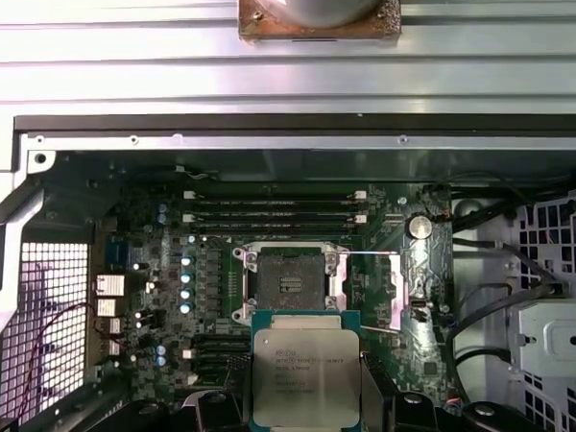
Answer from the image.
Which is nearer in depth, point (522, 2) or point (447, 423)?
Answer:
point (447, 423)
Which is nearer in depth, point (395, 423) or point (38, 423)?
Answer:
point (395, 423)
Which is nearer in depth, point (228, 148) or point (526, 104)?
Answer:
point (228, 148)
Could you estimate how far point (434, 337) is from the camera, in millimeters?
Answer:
331
